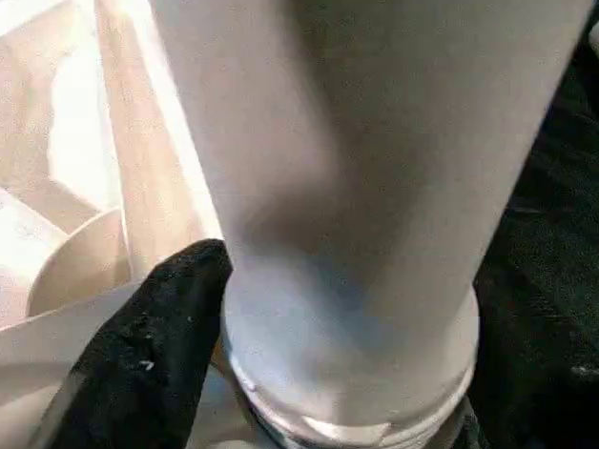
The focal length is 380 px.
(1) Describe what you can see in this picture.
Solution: A close-up of a large, pale, tapered object with a rounded rim between two dark gripper fingers, with blurry beige and white surfaces on the left and a dark area on the right.
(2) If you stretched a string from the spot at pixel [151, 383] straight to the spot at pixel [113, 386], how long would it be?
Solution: 0.6cm
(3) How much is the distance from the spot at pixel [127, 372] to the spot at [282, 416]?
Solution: 2.9cm
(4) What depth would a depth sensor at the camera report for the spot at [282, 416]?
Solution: 7.1cm
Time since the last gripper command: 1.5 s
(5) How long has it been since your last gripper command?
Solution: 1.5 seconds
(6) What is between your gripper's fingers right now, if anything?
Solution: A smooth, pale grey-white object that looks like a cup or container is between my dark fingers.
